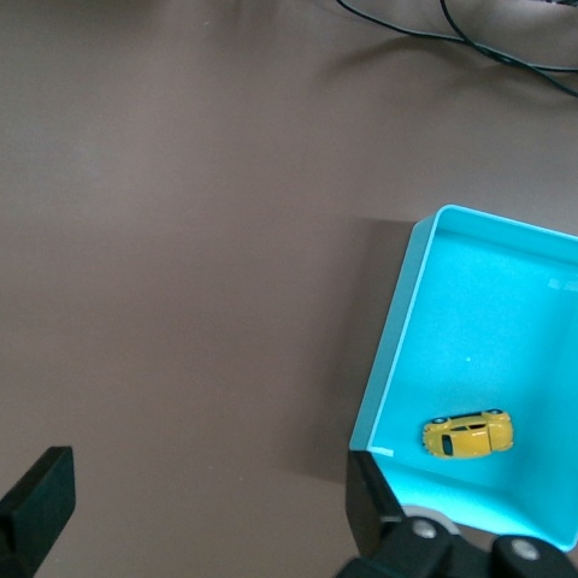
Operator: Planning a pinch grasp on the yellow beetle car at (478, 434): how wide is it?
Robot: roughly 4.9 centimeters
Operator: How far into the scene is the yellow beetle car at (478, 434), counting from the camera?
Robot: It's roughly 55.2 centimeters from the lens.
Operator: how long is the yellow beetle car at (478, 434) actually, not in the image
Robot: close to 10.5 centimeters
